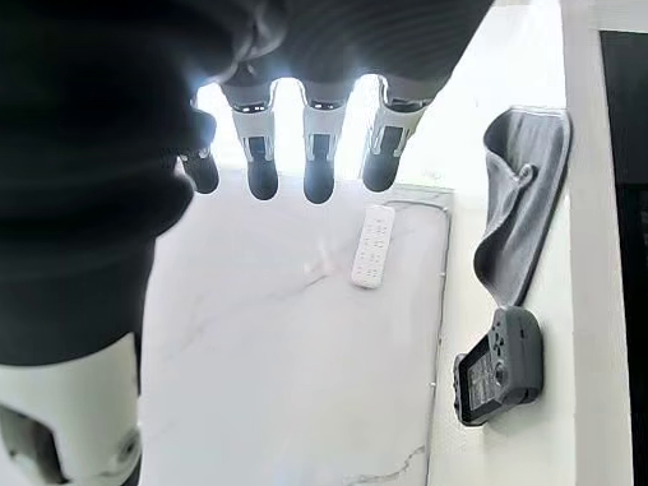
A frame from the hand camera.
**The surface at [491, 373] and the surface at [243, 448]: how much farther off is the second one?**
The range offset of the surface at [243, 448] beyond the surface at [491, 373] is 40.0 cm.

**In this image, is the surface at [551, 467] over 20 cm away from the camera?**
Yes

**What distance is the surface at [537, 313] from the camera at?**
The estimated depth of the surface at [537, 313] from the camera is 43.0 cm.

**please estimate depth for the surface at [422, 101]**
The camera sees the surface at [422, 101] at a depth of 13.0 cm.

**Which has the larger depth value, the surface at [500, 411] or the surface at [23, 3]?**
Of the surface at [500, 411] and the surface at [23, 3], the one sitting further away is the surface at [500, 411].

